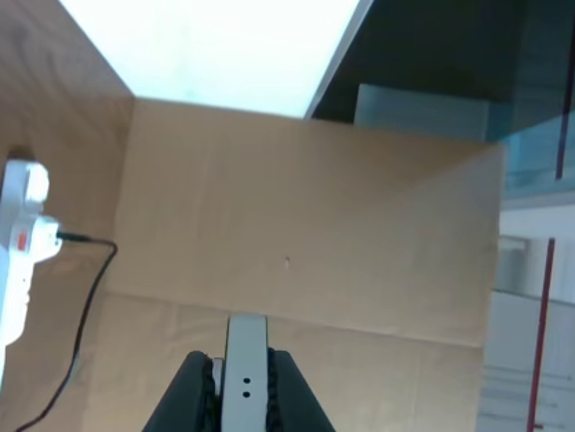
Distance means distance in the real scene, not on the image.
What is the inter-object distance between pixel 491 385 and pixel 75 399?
8.994 ft

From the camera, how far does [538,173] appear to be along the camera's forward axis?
115.89 inches

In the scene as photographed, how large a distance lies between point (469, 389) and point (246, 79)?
72.3cm

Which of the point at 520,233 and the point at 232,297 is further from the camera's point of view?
the point at 520,233

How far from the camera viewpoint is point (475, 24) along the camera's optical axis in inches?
27.33

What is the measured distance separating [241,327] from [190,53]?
2.137 feet

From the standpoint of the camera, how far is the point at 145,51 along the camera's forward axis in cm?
68.0

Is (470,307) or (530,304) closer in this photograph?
(470,307)

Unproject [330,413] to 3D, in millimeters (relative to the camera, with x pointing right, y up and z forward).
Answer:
(82, -388, 890)

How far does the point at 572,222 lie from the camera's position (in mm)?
2249

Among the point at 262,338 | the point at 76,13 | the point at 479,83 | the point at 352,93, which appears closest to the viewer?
the point at 262,338

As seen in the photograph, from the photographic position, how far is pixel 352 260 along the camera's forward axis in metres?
0.912

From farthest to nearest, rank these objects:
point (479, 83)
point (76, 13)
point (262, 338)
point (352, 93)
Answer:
point (352, 93)
point (479, 83)
point (76, 13)
point (262, 338)

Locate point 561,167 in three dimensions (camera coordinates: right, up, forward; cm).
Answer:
(156.3, 27.7, 273.2)

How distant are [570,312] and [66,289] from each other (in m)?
3.096

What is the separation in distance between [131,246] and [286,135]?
0.390 meters

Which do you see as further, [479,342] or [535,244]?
[535,244]

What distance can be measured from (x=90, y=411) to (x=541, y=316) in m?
2.729

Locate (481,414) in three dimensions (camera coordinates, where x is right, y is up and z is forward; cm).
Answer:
(118.7, -122.4, 287.4)

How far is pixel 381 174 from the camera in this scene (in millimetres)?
924

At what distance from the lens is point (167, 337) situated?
0.886 meters

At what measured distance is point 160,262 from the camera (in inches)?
35.24

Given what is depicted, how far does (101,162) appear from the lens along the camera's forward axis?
0.769 m
